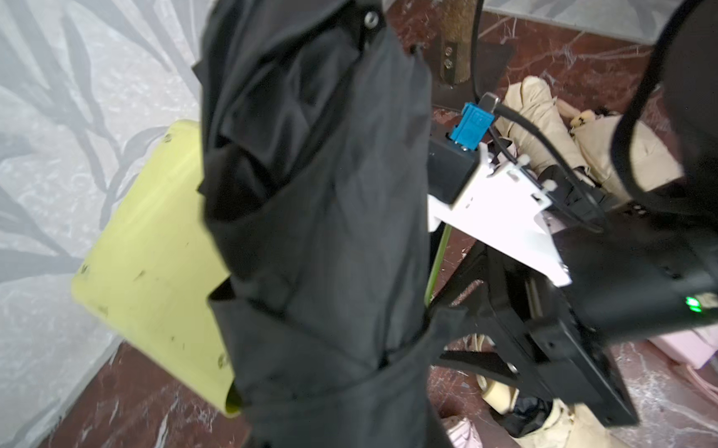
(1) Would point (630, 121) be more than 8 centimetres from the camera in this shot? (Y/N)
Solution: Y.
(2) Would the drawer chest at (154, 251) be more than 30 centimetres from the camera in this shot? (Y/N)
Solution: N.
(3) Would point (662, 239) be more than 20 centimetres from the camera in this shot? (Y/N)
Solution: N.
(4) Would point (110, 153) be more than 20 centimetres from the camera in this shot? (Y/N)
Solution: Y.
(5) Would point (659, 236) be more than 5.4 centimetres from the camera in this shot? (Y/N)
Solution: Y.
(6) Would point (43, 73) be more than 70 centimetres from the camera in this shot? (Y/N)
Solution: N.
